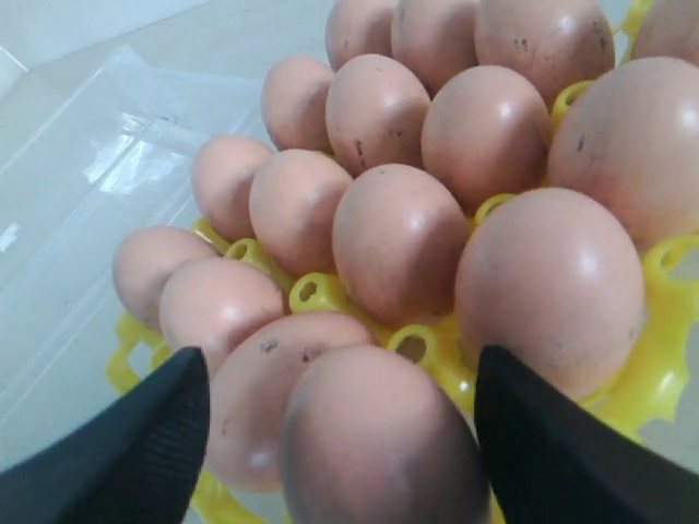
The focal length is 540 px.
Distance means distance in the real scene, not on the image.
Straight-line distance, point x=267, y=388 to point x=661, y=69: 116 millimetres.
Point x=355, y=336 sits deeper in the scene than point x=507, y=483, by 42 millimetres.
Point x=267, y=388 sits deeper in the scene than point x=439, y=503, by 40 millimetres.
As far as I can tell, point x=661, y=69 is 121 millimetres from the camera.
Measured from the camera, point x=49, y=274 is 412 millimetres away.
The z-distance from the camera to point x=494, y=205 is 149 millimetres.
